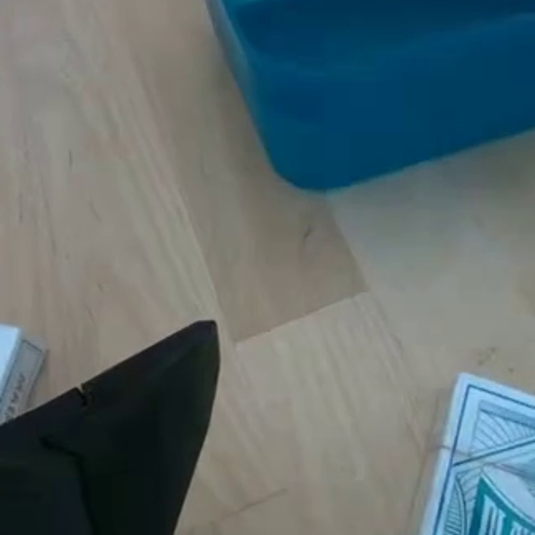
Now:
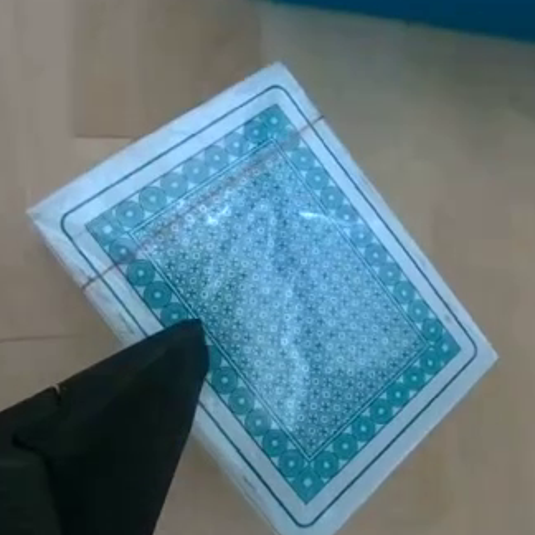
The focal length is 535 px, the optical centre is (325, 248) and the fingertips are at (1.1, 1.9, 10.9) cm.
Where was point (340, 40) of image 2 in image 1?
[395, 201]
